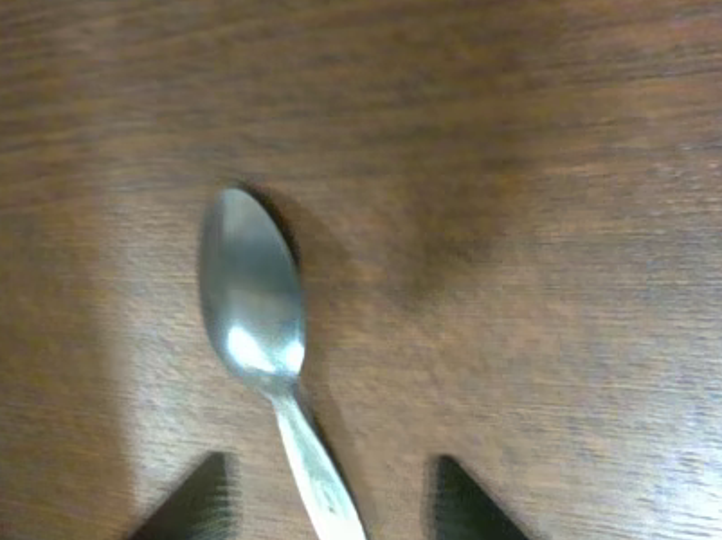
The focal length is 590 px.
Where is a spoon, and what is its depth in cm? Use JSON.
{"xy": [247, 270], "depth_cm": 12.9}
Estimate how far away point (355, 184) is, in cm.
11.7
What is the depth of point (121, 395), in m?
0.160
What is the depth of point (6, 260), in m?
0.161
